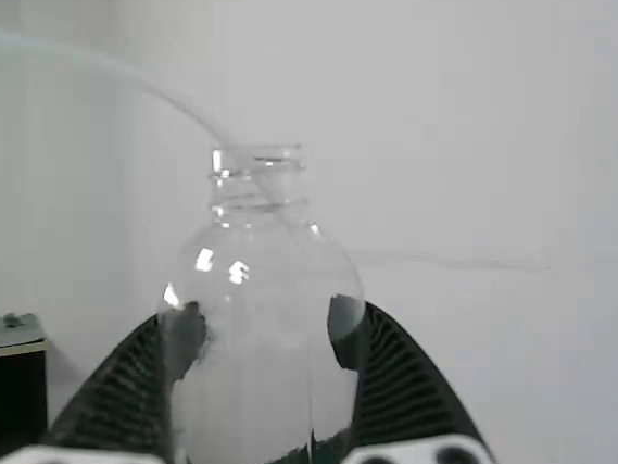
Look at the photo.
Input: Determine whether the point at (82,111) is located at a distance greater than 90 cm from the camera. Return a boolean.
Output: True
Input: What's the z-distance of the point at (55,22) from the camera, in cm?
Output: Maybe 110.8 cm.
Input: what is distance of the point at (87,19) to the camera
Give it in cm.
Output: Looks like 110.3 cm.
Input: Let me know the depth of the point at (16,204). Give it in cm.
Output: The depth is 124.1 cm.
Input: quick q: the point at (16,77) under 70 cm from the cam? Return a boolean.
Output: False
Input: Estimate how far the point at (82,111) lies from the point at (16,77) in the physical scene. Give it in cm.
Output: Close to 23.2 cm.
